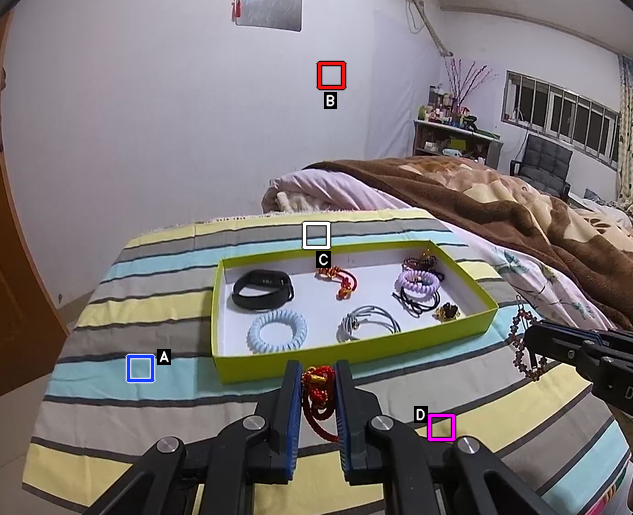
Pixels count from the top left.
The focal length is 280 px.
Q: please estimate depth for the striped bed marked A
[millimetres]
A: 208mm
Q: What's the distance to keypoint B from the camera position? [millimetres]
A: 1471mm
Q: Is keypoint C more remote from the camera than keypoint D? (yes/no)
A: yes
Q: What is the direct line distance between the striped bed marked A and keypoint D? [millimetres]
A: 267mm
